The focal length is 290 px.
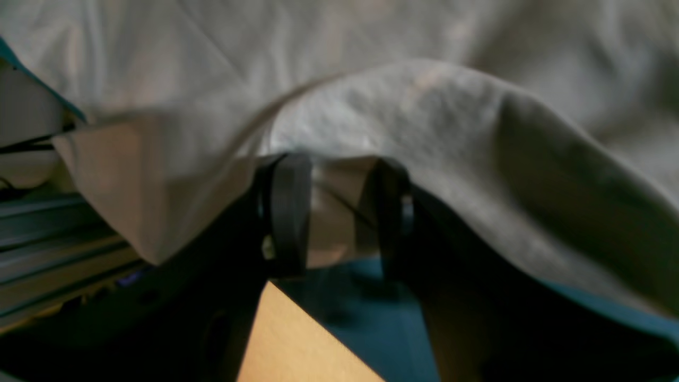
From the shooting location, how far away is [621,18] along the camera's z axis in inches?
3.36

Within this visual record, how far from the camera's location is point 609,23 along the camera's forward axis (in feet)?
0.282

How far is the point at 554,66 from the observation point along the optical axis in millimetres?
85

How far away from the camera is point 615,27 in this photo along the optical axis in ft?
0.279

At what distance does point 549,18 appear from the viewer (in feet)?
0.299

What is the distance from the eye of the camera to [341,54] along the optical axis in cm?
10.9

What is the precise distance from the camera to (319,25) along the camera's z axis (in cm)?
11.3

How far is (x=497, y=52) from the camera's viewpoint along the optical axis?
9.0 cm

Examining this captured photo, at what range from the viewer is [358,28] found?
0.362ft
